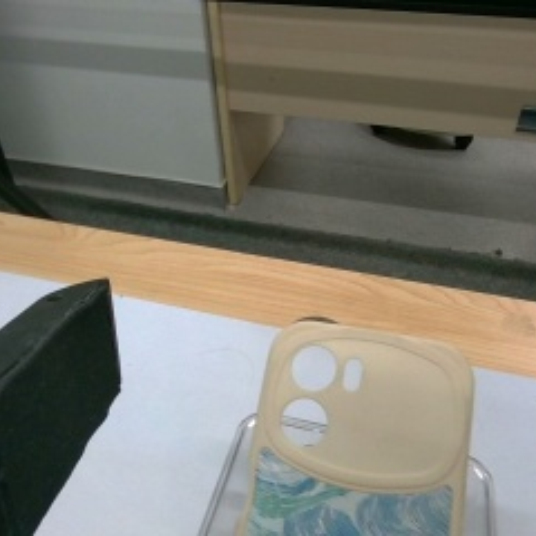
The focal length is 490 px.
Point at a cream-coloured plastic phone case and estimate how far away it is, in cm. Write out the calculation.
Location: (374, 481)
Opposite edges: (258, 427), (468, 442)
Size in the image = √((468 - 258)² + (442 - 427)²) = 211 px
Actual size ≈ 7.9 cm
Distance = focal length × actual size / size in the image = 490 × 7.9 / 211 = 18.3 cm
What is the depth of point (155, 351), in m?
0.324
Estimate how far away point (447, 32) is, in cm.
112.6
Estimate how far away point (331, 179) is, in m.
1.746
